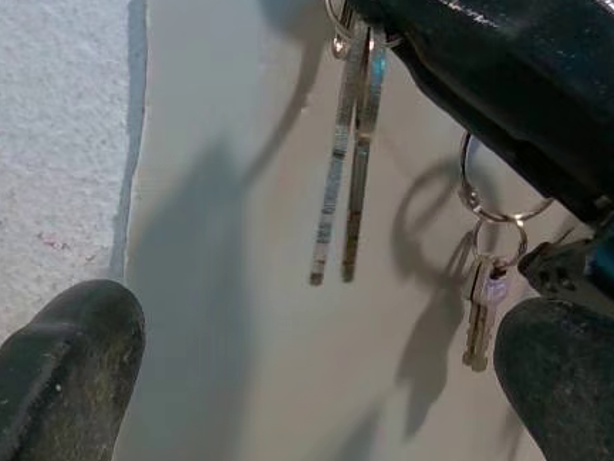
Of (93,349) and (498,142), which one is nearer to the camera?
(93,349)

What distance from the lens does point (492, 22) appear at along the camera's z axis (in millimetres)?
103

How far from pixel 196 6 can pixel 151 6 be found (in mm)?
11

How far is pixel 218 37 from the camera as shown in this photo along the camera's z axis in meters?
0.147

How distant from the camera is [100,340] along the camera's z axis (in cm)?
7.8

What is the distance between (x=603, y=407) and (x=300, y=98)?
111 millimetres

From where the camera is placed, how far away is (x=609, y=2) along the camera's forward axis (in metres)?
0.101

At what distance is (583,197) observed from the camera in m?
0.111

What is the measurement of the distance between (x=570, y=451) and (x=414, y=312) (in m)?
0.115

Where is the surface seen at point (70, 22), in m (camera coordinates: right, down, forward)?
(-0.056, -0.049, 0.136)

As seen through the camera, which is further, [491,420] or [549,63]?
[491,420]

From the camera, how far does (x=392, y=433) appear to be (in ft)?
0.684

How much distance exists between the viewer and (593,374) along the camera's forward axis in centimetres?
7.5

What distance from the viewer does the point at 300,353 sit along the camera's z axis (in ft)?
0.600

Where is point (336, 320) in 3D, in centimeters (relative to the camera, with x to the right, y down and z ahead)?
(0.9, 2.9, 18.4)

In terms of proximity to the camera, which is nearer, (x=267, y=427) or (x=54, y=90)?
(x=54, y=90)

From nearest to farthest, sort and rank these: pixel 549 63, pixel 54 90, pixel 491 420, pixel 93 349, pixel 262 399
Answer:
pixel 93 349, pixel 549 63, pixel 54 90, pixel 262 399, pixel 491 420

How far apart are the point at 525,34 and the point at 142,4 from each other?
89 millimetres

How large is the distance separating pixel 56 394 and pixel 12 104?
9.7 centimetres

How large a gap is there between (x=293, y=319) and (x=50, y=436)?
11.9 cm

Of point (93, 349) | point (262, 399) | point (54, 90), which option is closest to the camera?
point (93, 349)

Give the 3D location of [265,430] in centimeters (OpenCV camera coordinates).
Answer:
(-1.4, 6.6, 18.6)

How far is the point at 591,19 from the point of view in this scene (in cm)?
10.1
